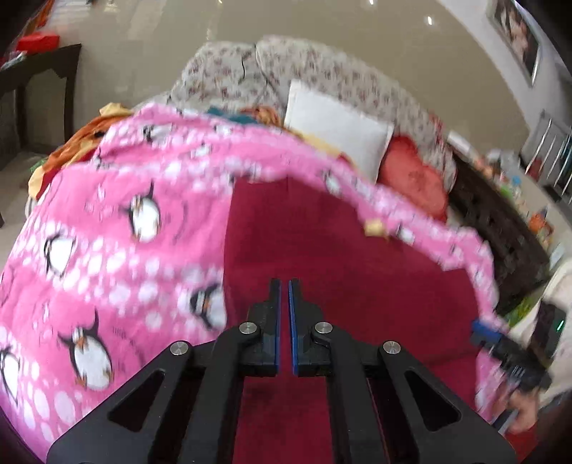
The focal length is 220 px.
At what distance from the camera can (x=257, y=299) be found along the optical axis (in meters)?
0.138

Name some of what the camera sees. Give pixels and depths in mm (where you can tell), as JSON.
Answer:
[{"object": "orange cloth", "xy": [79, 143]}, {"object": "red garment", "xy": [322, 257], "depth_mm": 171}]

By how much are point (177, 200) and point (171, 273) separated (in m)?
0.067

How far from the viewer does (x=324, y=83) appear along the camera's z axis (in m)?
0.646

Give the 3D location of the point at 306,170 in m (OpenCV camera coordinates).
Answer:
(0.031, -0.082, 0.281)

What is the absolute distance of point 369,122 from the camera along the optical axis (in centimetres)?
67.6

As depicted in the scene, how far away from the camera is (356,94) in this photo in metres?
0.674

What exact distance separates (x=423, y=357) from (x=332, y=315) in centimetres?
14.4

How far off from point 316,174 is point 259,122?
0.355 meters

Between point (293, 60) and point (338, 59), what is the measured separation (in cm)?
17.3

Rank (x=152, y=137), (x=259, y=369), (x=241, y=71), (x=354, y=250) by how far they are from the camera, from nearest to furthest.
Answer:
(x=259, y=369) < (x=354, y=250) < (x=152, y=137) < (x=241, y=71)

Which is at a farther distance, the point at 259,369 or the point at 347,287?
the point at 347,287

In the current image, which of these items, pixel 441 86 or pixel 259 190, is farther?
pixel 441 86

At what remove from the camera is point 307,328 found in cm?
7.9

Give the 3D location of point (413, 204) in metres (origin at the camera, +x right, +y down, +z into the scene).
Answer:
(0.493, -0.106, 0.728)

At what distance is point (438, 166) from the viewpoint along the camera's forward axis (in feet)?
2.786

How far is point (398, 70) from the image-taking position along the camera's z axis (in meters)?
0.800

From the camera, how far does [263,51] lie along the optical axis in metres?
0.582
